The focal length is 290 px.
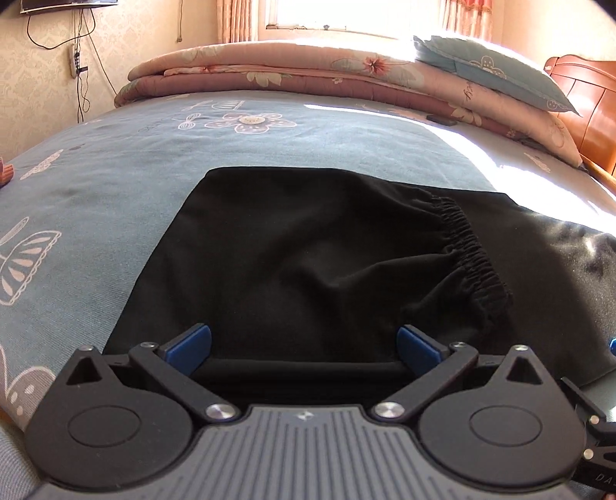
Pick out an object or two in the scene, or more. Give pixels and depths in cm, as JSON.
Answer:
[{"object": "blue bed", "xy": [116, 200], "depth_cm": 26.9}]

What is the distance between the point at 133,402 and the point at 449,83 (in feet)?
3.522

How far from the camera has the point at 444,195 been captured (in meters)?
0.284

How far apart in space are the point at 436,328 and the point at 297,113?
0.577 meters

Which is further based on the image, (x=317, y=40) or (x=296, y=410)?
(x=317, y=40)

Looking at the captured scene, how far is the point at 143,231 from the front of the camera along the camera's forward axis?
0.737 feet

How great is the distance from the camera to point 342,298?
0.525 ft

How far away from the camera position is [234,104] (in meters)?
0.640

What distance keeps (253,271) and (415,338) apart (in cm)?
10.8

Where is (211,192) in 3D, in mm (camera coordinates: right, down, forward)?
(-82, -59, 242)

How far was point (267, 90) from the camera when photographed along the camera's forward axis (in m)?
0.905

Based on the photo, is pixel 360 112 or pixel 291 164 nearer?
pixel 291 164

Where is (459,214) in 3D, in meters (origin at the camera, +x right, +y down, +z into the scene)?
(0.116, -0.034, 0.191)

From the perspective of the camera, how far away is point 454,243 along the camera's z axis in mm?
176

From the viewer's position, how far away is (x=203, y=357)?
0.121 meters

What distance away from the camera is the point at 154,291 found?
0.162 m

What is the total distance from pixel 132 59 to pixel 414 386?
2.276 meters

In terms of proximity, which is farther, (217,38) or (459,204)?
(217,38)
